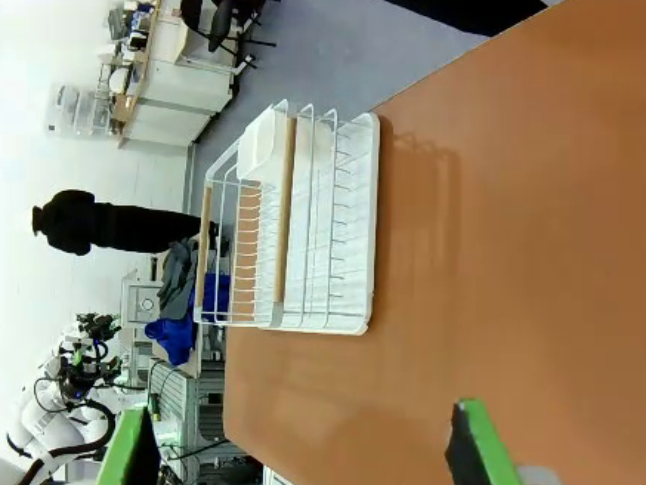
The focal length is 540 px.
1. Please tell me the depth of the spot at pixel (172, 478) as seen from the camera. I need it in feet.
approximately 6.7 feet
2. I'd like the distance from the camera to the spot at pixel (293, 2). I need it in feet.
approximately 13.5 feet
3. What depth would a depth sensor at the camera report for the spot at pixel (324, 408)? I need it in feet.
approximately 2.6 feet
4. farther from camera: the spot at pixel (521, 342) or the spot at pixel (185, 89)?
the spot at pixel (185, 89)
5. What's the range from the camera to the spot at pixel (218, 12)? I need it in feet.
approximately 13.0 feet
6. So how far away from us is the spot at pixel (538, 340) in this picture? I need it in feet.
approximately 1.5 feet
